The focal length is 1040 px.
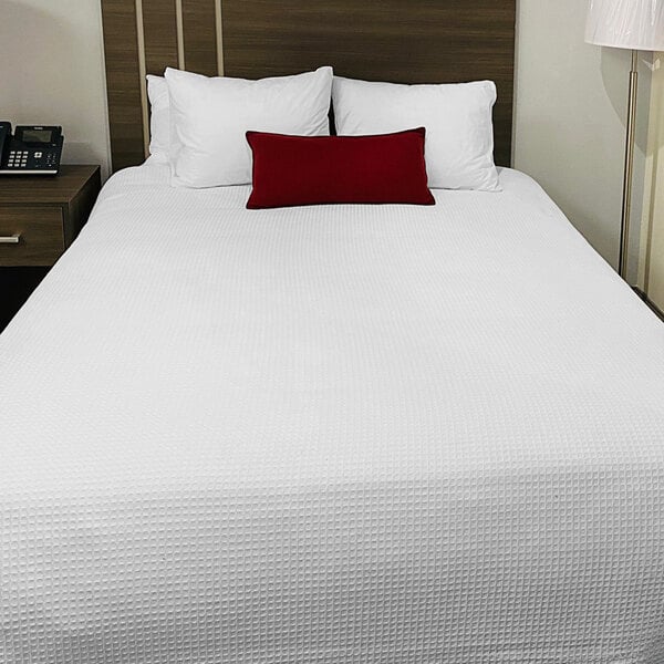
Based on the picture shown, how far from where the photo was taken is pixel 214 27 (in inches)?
140

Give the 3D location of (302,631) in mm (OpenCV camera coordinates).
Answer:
(-45, 457, 1583)

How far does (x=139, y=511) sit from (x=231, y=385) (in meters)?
0.33

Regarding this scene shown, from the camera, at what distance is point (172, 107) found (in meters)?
3.34

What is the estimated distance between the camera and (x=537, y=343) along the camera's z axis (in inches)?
78.5

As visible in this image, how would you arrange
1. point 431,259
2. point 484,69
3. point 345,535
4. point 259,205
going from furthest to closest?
point 484,69, point 259,205, point 431,259, point 345,535

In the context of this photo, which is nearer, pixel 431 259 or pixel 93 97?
pixel 431 259

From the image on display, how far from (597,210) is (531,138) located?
0.38 m

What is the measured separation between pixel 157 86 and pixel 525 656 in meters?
2.47

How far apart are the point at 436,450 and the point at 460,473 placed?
52 mm

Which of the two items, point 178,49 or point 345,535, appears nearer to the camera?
point 345,535

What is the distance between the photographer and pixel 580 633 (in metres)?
1.65

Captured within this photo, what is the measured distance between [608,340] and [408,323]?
394 millimetres

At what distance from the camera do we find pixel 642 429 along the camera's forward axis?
66.2 inches

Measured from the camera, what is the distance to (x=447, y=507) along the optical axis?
159 cm

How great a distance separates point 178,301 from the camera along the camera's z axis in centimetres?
221

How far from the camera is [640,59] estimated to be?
371 cm

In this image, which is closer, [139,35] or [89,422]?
[89,422]

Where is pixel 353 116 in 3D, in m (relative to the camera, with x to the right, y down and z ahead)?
(0.07, -0.70, 3.37)

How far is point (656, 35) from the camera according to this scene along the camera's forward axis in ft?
10.6

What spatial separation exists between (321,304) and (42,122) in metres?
1.88

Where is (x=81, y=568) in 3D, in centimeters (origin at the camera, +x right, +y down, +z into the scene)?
(-37, 35, 153)

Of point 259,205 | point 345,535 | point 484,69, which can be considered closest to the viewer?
point 345,535
